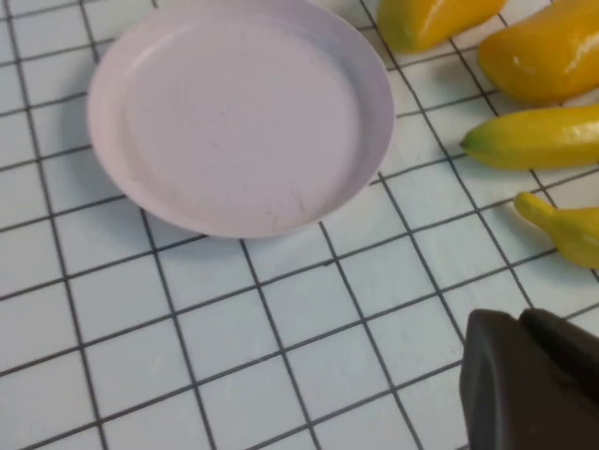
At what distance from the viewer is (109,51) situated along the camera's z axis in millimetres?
351

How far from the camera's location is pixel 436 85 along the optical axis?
0.383 m

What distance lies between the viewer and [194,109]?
359mm

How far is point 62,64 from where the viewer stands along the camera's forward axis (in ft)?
1.214

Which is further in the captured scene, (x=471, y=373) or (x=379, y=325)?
(x=379, y=325)

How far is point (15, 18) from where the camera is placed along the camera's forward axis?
384mm

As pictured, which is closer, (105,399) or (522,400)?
(522,400)

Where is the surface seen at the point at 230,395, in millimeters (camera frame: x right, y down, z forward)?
(-33, 83, 289)

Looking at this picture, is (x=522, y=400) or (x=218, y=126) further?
(x=218, y=126)

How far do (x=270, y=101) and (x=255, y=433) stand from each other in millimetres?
202

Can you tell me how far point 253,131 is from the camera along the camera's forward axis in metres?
0.355

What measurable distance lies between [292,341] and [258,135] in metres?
0.132

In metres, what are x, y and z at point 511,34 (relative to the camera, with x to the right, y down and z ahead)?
(0.135, -0.125, 0.359)

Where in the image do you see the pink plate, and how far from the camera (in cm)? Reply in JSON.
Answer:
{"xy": [239, 112], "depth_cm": 36.0}

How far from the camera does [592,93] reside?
0.391 meters

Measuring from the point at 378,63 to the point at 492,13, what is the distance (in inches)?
3.59

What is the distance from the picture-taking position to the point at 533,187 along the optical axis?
35.5cm

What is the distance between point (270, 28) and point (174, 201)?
146 millimetres
